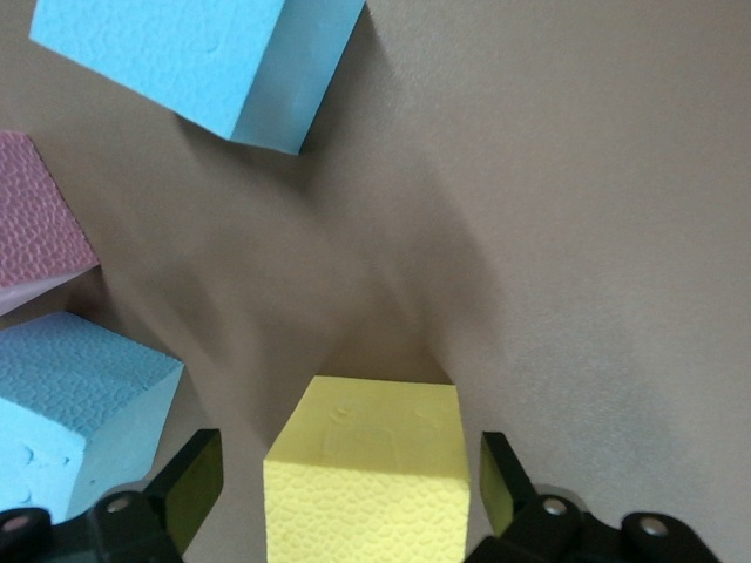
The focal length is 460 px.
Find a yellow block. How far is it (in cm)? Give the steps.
Location: (366, 474)
Edge pixels: (264, 469), (467, 469)
Apparent span = 467 - 264 = 203 px
True span ≈ 6.0 cm
Depth = focal length × true span / apparent span = 460 × 6.0 / 203 = 13.6 cm
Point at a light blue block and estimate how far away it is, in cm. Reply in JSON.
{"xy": [243, 67], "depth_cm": 11.2}
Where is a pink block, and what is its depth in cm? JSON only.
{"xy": [45, 251], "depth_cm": 16.9}
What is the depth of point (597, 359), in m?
0.178
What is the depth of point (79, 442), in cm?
14.2
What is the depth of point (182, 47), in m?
0.112
